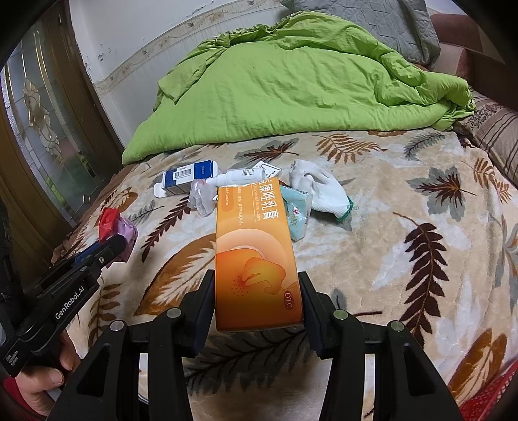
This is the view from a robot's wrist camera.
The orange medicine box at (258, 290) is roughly 4.5 cm across.
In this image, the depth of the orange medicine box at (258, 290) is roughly 10.1 cm.
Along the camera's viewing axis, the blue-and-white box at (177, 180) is 34.1 cm out.
